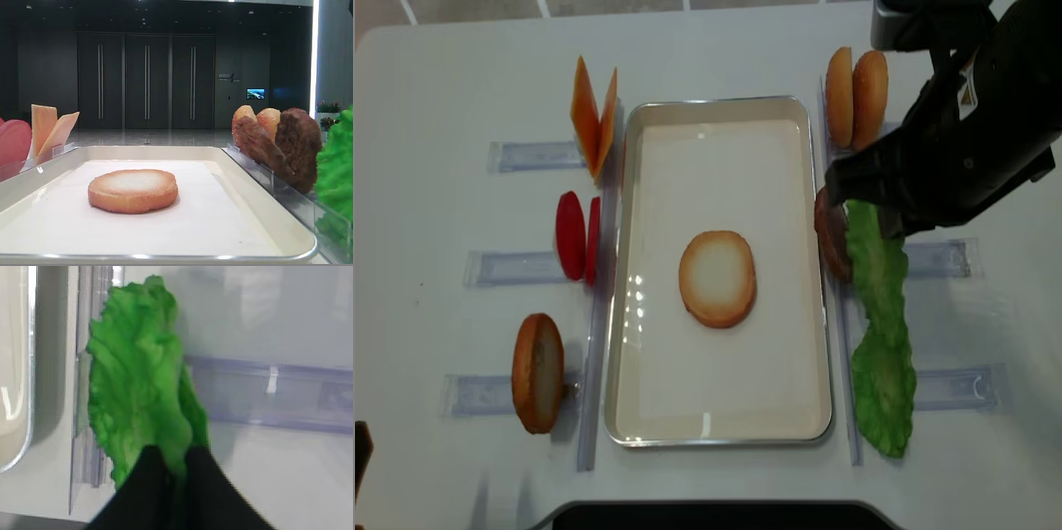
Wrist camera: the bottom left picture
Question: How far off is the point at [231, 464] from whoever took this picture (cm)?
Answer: 24.6 centimetres

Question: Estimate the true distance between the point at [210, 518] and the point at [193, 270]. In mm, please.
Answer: 152 millimetres

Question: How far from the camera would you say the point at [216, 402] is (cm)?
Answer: 23.3 centimetres

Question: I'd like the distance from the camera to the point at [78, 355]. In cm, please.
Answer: 22.9 centimetres

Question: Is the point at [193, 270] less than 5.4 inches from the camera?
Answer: No

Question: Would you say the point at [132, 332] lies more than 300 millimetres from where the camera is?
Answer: No

